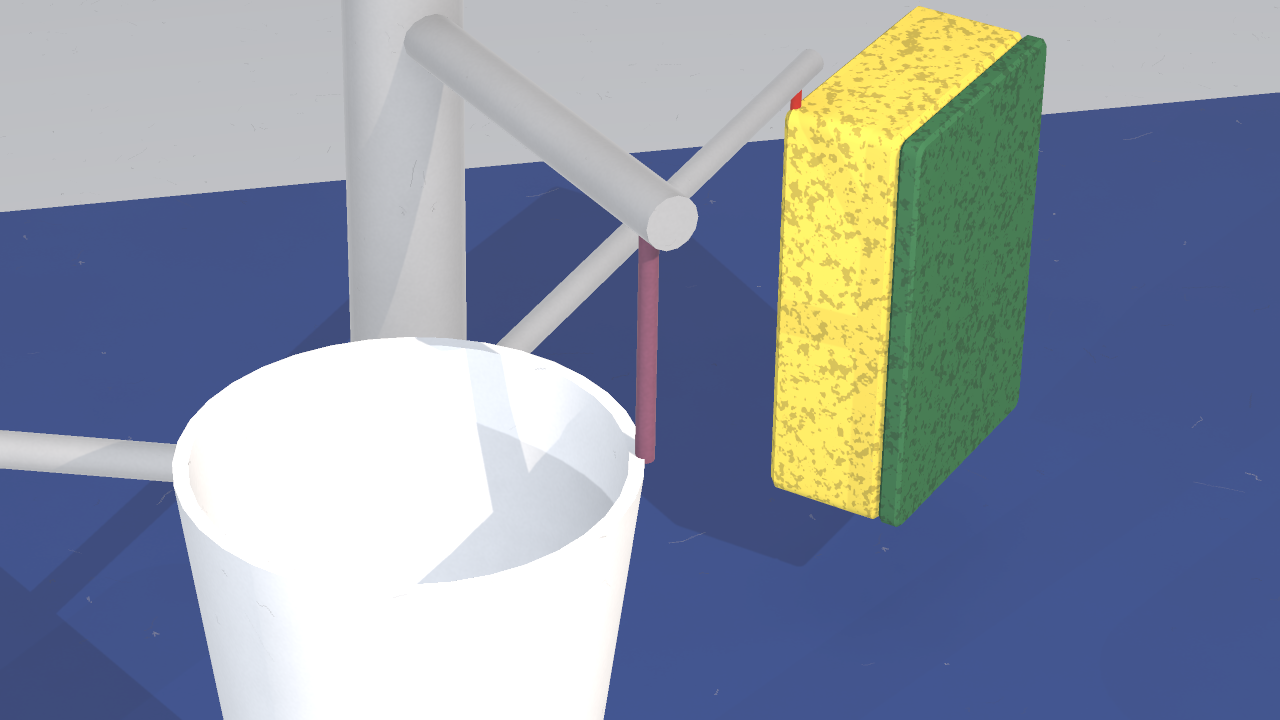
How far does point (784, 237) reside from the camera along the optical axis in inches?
37.87

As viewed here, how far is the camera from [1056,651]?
1.01m

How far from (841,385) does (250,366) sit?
22.4 centimetres

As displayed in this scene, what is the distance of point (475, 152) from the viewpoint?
2712mm

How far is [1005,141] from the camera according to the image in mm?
976

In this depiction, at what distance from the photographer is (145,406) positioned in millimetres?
1103

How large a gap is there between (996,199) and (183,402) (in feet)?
0.86

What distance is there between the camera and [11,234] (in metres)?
1.19

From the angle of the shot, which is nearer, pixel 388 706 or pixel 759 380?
pixel 388 706

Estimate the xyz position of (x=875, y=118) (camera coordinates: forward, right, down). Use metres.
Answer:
(0.941, 0.059, -0.060)

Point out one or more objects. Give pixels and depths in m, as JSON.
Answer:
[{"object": "sponge", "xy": [905, 262], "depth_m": 0.945}]

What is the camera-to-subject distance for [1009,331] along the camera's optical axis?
1.02m

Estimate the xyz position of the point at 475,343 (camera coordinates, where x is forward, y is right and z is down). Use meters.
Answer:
(0.747, -0.033, -0.003)

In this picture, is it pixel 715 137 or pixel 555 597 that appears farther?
pixel 715 137

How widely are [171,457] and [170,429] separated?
0.935ft

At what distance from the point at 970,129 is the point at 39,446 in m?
0.27

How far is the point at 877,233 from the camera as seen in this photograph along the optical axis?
0.95 m

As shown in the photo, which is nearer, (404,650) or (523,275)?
(404,650)
